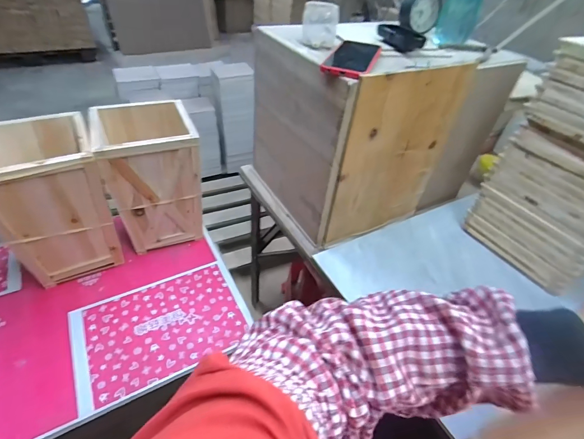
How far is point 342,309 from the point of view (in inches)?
10.36

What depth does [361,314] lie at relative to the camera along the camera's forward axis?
252 mm

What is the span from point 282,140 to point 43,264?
2.307ft

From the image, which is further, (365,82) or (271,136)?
(271,136)

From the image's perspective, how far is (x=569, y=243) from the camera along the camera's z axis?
64.0cm

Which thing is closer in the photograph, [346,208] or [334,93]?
[334,93]

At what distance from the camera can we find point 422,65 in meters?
0.566

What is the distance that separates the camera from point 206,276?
97.8cm

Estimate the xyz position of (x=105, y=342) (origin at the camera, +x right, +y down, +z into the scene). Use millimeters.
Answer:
(-461, 303, 810)

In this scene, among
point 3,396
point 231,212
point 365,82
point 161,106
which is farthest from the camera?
point 231,212

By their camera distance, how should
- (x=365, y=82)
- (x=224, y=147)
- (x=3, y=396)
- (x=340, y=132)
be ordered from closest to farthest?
(x=365, y=82)
(x=340, y=132)
(x=3, y=396)
(x=224, y=147)

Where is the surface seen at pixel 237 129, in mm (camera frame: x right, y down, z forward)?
(-293, -482, 1761)

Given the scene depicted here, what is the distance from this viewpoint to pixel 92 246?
0.906 m

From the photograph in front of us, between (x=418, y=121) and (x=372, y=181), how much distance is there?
0.143 metres

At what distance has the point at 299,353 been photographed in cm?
21.9

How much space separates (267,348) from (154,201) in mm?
786

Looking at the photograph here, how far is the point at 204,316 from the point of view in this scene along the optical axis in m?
0.883

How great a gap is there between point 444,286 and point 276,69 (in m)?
0.572

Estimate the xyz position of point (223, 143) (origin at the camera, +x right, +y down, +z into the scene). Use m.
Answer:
(-0.376, -0.417, 1.815)

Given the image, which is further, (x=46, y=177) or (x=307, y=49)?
(x=46, y=177)

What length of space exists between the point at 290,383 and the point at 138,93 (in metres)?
1.779

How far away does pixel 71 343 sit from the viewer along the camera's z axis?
0.798 metres

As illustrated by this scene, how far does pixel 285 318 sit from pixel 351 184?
0.446 meters
